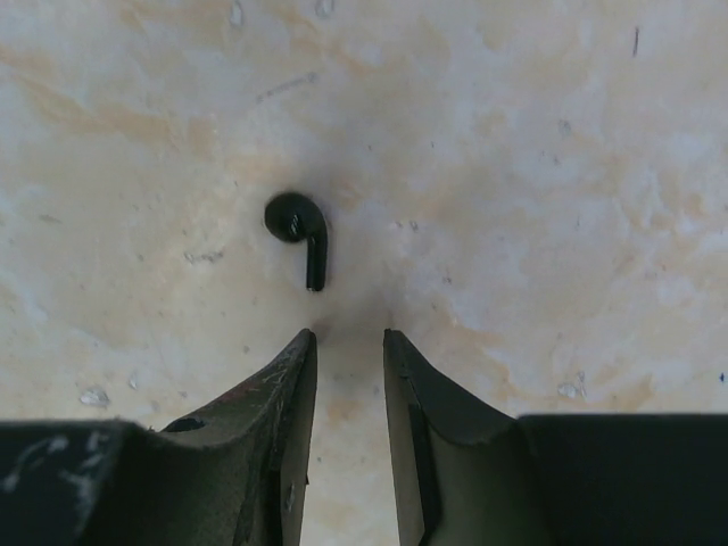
Right now, the black earbud is 4.4 cm from the gripper tips.
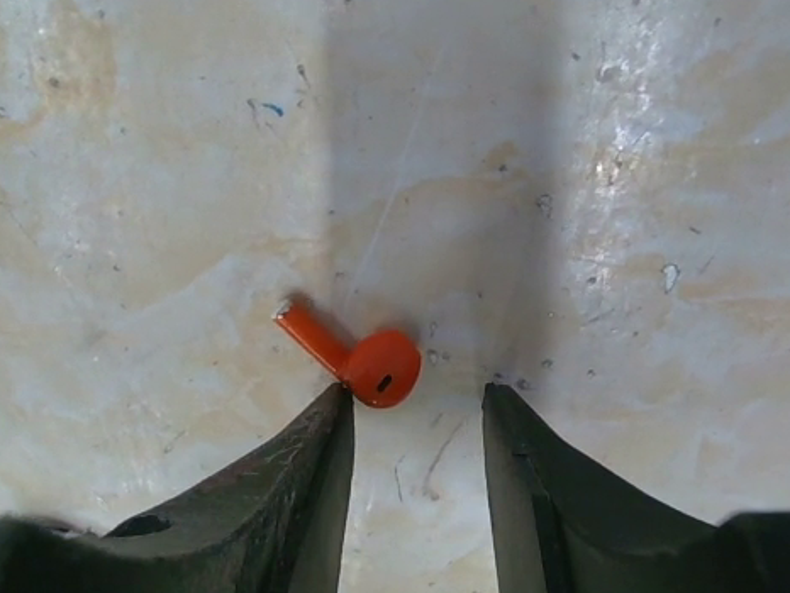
Right now, the orange earbud is 1.3 cm from the gripper tips.
